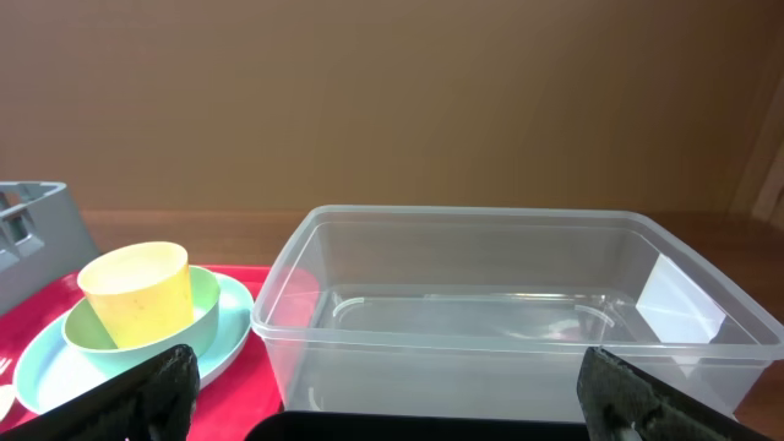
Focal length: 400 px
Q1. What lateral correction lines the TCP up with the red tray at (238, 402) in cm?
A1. 11.7 cm left.

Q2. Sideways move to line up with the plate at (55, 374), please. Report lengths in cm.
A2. 27.3 cm left.

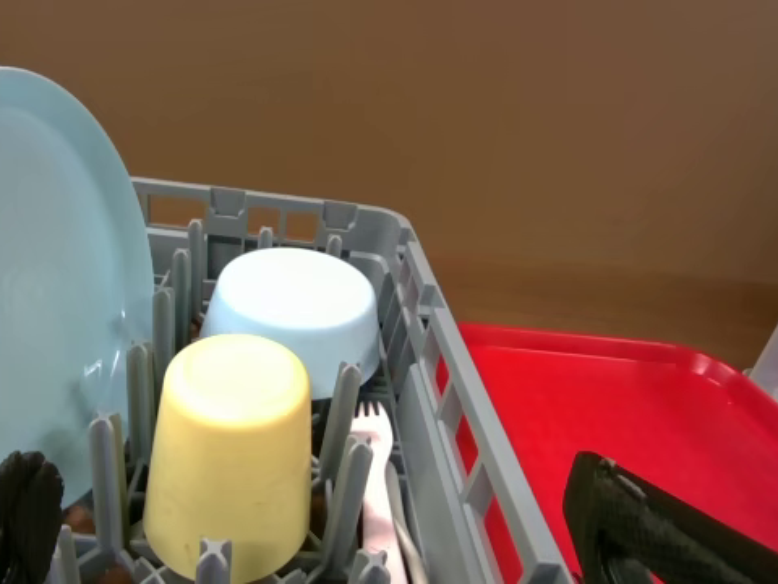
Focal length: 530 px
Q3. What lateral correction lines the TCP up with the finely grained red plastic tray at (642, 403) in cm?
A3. 26.0 cm right.

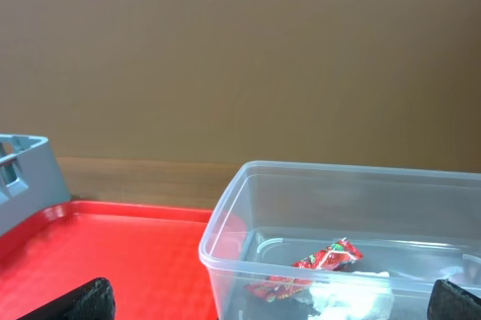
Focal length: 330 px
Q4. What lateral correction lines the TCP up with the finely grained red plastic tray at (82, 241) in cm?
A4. 24.4 cm left.

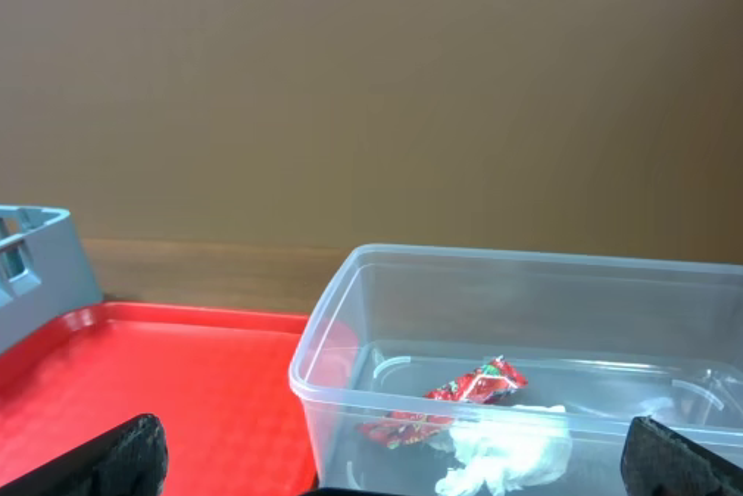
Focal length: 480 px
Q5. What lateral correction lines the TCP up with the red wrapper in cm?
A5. 7.6 cm right.

